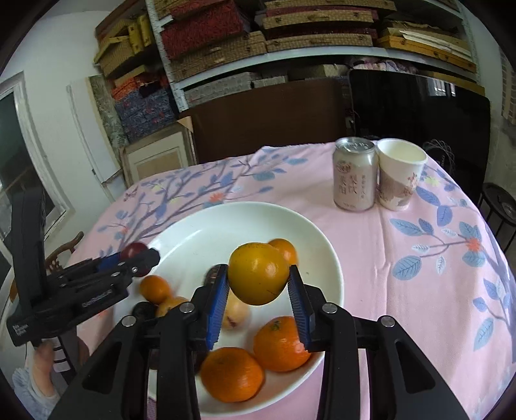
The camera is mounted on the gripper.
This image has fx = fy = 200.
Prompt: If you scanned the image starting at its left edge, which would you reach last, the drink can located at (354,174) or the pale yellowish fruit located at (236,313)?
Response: the drink can

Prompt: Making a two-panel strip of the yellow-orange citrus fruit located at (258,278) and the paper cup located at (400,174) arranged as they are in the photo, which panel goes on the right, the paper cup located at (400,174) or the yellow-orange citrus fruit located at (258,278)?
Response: the paper cup

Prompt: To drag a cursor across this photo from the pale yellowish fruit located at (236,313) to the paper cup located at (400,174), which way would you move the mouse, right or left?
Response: right

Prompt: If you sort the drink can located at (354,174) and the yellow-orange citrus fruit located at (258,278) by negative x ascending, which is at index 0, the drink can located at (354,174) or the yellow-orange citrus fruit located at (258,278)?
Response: the drink can

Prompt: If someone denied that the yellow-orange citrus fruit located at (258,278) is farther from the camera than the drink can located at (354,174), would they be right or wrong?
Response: right

